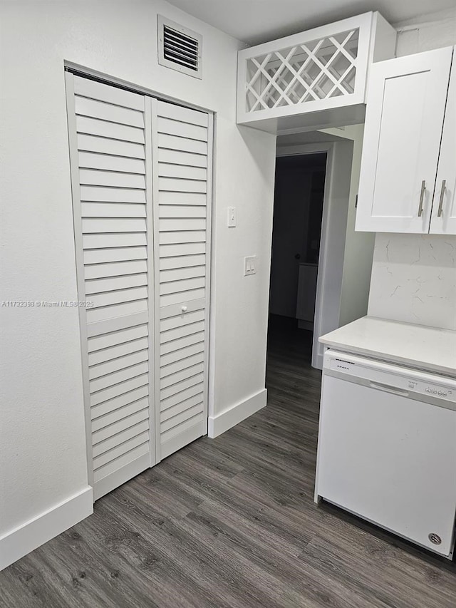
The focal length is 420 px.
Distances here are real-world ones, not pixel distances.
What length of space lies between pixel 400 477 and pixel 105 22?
2.35 metres

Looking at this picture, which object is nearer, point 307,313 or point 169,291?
point 169,291

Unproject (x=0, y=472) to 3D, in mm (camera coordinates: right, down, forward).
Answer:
(-913, 675, 1680)

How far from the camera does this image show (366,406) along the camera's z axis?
1.92m

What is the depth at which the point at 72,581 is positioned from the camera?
1698mm

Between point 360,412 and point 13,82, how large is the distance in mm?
1955

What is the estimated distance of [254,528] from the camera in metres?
2.02

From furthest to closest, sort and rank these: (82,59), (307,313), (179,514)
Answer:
(307,313) > (179,514) > (82,59)

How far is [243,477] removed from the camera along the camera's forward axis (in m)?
2.40

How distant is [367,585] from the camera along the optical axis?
1.72 m

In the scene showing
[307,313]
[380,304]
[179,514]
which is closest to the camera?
[179,514]

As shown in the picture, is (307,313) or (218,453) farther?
(307,313)

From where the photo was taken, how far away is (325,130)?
3.21 meters

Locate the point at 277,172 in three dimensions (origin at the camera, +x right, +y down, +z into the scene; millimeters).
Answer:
(676, -1800, 5719)

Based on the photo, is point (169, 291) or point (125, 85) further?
point (169, 291)

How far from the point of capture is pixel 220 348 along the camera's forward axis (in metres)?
2.73

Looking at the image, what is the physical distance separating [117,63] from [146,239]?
2.59 feet

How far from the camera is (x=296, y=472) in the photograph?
245 centimetres

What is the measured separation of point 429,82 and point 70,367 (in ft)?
6.71

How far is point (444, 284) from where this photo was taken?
226 centimetres

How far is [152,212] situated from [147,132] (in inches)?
15.1

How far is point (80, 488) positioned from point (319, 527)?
117 cm

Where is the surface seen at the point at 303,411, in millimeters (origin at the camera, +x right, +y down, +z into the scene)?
(572, 819, 3186)
